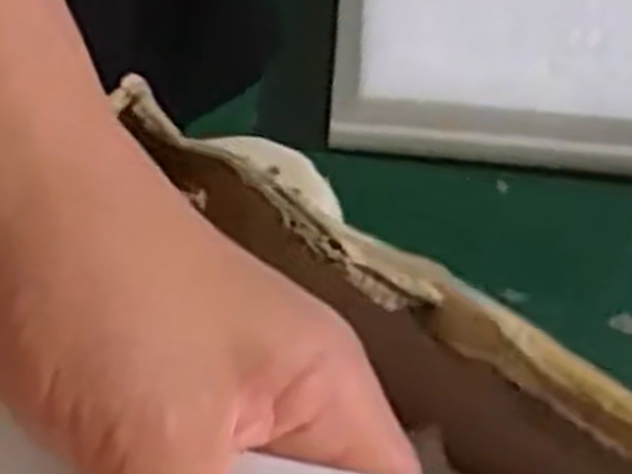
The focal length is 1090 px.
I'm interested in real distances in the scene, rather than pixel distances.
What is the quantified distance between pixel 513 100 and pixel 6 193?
1.909 ft

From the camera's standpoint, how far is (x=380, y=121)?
76.6cm

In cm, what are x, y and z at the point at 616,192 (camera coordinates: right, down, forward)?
(21.2, -3.3, 80.1)

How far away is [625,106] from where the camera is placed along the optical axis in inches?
29.72

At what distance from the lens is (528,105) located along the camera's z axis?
0.75 meters

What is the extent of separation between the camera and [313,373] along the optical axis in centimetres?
22.8

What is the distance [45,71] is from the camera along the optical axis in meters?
0.22

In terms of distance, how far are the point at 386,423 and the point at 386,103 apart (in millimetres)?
531

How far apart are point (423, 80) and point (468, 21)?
0.06 meters

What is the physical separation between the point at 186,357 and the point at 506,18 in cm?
62.6

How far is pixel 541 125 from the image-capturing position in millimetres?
761

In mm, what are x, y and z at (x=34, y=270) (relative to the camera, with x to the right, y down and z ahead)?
(-53, 6, 202)

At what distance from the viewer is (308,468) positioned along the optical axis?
226mm

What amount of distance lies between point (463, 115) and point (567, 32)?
3.83 inches

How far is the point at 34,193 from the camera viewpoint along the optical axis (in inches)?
8.16

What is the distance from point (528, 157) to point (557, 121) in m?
0.04

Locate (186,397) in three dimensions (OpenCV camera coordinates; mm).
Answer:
(-24, 30, 203)

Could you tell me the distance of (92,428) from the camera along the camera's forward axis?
7.77 inches
